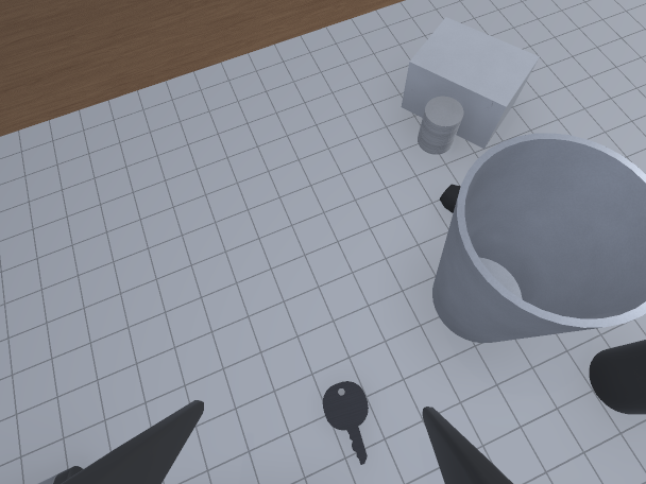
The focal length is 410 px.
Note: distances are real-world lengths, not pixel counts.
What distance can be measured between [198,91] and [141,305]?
0.580ft

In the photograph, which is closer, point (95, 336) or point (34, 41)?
point (95, 336)

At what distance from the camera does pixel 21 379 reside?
0.821 ft

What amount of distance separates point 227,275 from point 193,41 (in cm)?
150.8

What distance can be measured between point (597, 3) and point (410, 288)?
0.312 metres

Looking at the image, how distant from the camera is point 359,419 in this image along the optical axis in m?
0.229

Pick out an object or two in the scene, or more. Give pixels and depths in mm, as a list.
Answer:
- cylinder [633,377]: 196 mm
- block [468,78]: 267 mm
- cup [551,242]: 214 mm
- key [347,413]: 230 mm

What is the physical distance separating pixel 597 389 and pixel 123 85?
5.284ft

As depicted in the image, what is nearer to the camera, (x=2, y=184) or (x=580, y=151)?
(x=580, y=151)

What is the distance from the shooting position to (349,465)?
0.733ft

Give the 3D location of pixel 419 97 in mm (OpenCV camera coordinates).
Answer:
(70, -106, 296)

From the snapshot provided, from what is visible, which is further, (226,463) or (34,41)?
(34,41)

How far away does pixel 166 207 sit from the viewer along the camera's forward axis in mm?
292

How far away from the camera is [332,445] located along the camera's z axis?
0.228 metres

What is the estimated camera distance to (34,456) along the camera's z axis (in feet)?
0.766

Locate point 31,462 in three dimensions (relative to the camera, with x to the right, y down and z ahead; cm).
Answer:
(-16.3, 12.4, 23.2)

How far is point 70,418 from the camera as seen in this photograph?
0.788 ft

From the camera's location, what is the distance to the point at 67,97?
1.429 m
